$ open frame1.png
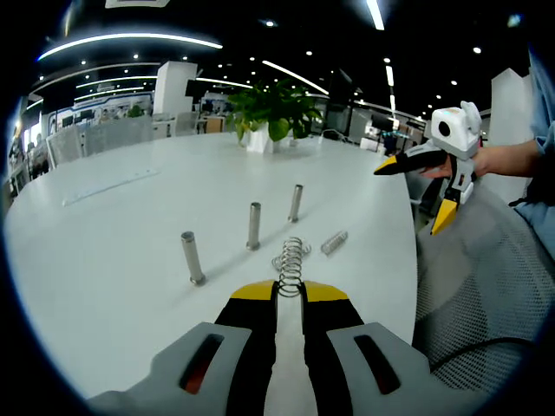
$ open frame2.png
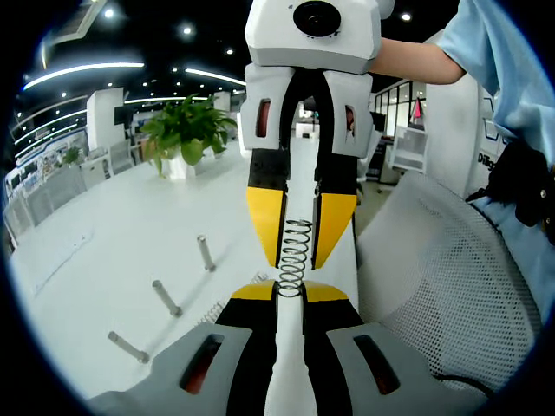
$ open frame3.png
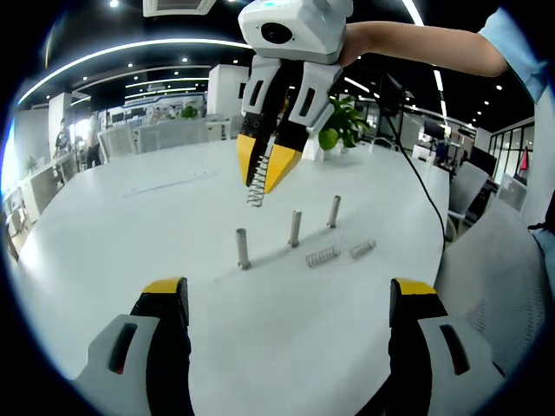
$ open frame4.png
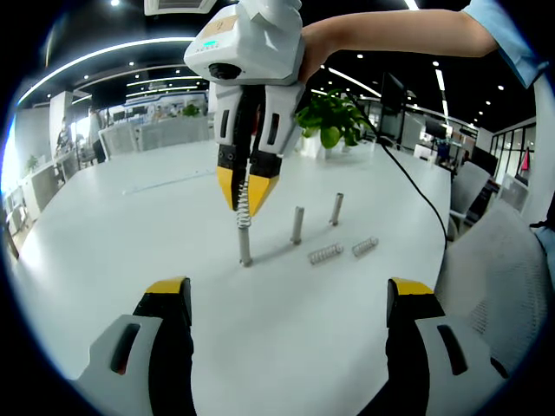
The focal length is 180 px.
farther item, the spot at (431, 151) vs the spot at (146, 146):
The spot at (431, 151)
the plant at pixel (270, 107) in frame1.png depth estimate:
561 mm
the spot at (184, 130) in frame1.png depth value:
2546 mm
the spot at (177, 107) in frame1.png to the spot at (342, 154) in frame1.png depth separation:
2791 mm
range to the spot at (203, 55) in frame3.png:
3309 mm
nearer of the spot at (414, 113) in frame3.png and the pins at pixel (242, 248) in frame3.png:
The pins at pixel (242, 248) in frame3.png
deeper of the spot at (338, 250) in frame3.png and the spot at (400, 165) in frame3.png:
The spot at (400, 165) in frame3.png
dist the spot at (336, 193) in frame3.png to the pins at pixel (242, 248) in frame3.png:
317 mm
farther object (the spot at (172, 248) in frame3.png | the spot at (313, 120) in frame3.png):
The spot at (172, 248) in frame3.png
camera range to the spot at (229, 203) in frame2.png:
432 mm
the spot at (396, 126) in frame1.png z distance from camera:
4830 mm
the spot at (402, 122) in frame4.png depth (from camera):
1536 mm
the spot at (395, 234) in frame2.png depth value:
225 mm
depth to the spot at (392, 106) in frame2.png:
4050 mm
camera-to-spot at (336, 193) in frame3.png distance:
449 mm
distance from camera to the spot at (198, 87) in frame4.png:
4451 mm
